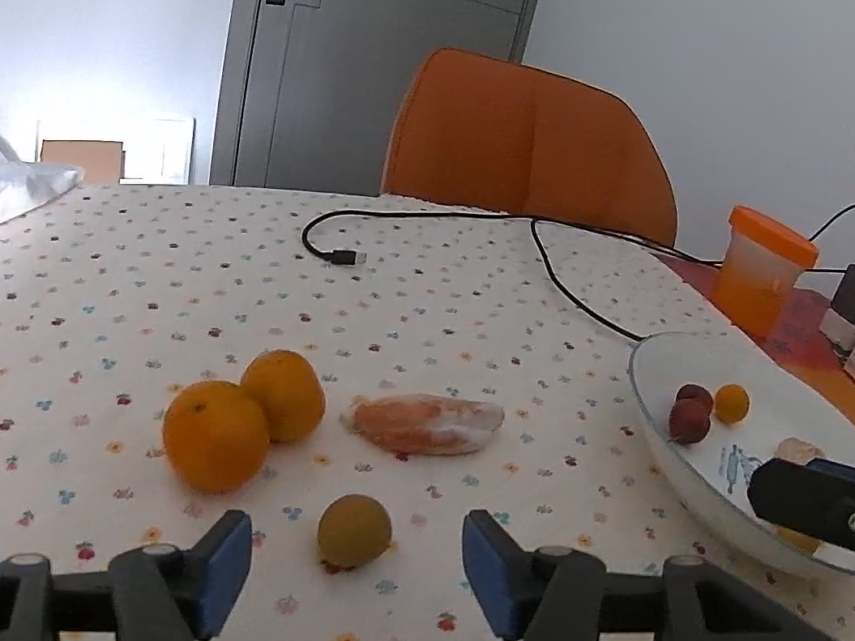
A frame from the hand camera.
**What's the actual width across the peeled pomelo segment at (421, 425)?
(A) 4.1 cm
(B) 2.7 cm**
(B)

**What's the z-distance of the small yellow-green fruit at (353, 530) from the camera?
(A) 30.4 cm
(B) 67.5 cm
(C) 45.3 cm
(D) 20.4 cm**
(D)

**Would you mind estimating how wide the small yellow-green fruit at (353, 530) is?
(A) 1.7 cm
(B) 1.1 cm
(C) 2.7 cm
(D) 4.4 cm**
(C)

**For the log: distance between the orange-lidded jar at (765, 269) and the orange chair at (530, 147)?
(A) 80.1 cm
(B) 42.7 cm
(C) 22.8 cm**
(B)

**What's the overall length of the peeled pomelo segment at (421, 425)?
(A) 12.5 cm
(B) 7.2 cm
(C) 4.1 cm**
(B)

